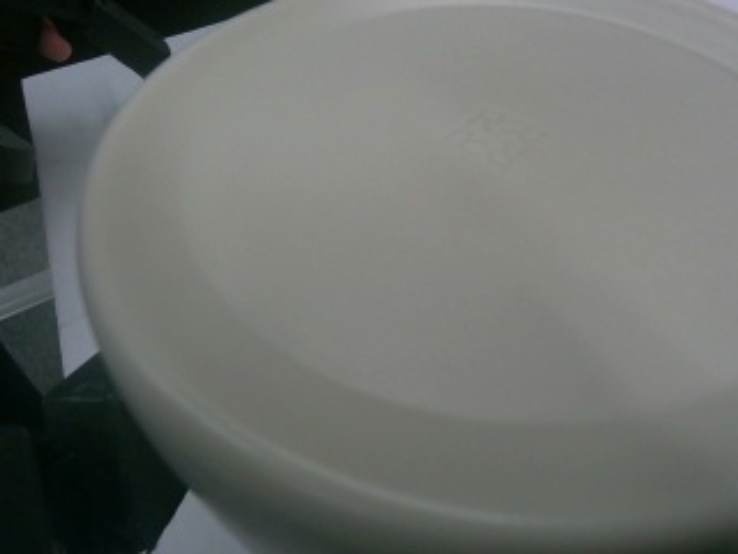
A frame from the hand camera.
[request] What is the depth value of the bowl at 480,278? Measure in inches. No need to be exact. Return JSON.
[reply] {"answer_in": 2}
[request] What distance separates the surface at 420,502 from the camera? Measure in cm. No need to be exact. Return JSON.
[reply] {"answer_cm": 4}
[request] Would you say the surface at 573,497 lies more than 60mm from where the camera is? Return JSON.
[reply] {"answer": false}
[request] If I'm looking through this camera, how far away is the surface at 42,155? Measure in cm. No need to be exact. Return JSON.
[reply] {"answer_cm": 33}
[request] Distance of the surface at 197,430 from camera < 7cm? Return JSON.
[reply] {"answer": true}
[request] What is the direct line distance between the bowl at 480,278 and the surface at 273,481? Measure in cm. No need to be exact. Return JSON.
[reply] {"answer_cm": 3}
